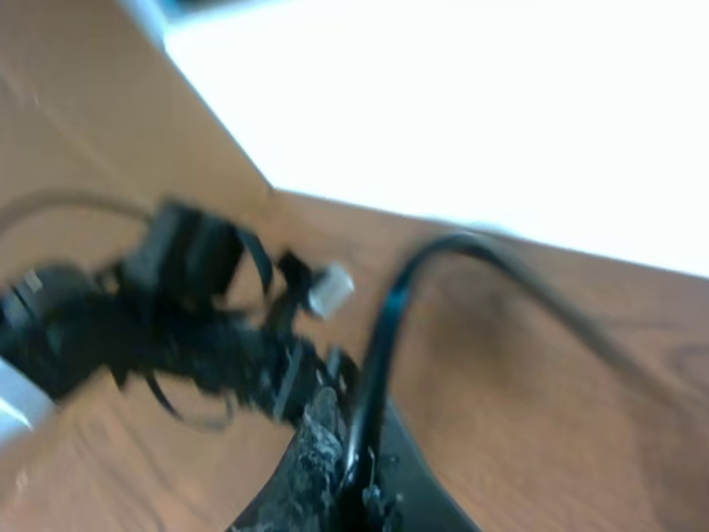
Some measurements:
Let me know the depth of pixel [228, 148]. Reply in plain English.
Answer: The distance between the lens and pixel [228, 148] is 97.4 centimeters.
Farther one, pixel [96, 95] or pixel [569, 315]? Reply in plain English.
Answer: Between pixel [569, 315] and pixel [96, 95], the one that lies farther from the camera is pixel [96, 95].
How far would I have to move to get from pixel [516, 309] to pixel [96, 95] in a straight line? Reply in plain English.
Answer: In the real scene, pixel [516, 309] and pixel [96, 95] are separated by 75.2 centimeters, point to point.
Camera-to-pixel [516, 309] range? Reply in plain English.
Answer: Pixel [516, 309] sits 60.7 centimeters from the camera.
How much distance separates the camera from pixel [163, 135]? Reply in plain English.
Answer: The camera is separated from pixel [163, 135] by 88.6 centimeters.
